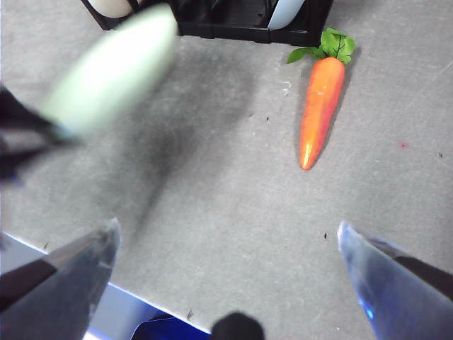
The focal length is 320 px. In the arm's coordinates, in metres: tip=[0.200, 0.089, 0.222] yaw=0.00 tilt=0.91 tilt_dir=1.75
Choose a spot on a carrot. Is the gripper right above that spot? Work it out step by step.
Carrot: pixel (320, 106)
Spot straight below the gripper: (277, 301)
Gap right in the image ≈ 0.064 m
Gap up in the image ≈ 0.201 m
Image right, in the arm's axes = (cos(yaw), sin(yaw)) = (cos(0.00), sin(0.00)) = (1.000, 0.000)
Image up, in the arm's axes = (-sin(yaw), cos(yaw)) = (0.000, 1.000)
Move = gap right · image right + gap up · image up = 0.064 · (1.000, 0.000) + 0.201 · (0.000, 1.000) = (0.064, 0.201) m
New position = tip + move = (0.200, 0.089) + (0.064, 0.201) = (0.264, 0.290) m
Distance to move = √(0.064² + 0.201²) = 0.211 m
Lined up (within 0.02 m)? 0.211 ≥ 0.02, so no
